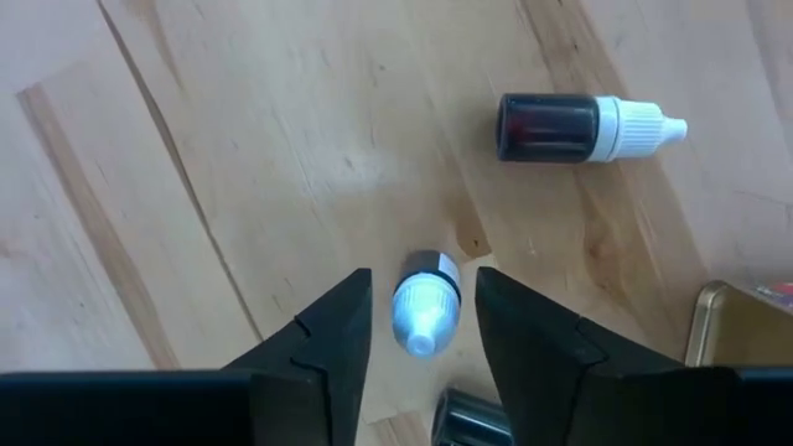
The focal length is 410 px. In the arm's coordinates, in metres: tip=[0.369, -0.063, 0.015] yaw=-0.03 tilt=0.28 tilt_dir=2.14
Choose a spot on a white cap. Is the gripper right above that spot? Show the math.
White cap: at (635, 128)
Where the gripper would land: (434, 290)
Offset right in the image ≈ 0.051 m
Offset up in the image ≈ 0.044 m
Image right, in the arm's axes = (cos(yaw), sin(yaw)) = (cos(-0.03), sin(-0.03)) = (1.000, -0.030)
Image up, in the arm's axes = (-sin(yaw), cos(yaw)) = (0.030, 1.000)
Move = offset right * image right + offset up * image up = 0.051 * (1.000, -0.030) + 0.044 * (0.030, 1.000) = (0.052, 0.042) m
New position = tip + move = (0.369, -0.063) + (0.052, 0.042) = (0.421, -0.021) m
Distance to move = sqrt(0.052^2 + 0.042^2) = 0.067 m
Lined up (within 0.02 m)? 0.067 >= 0.02, so no
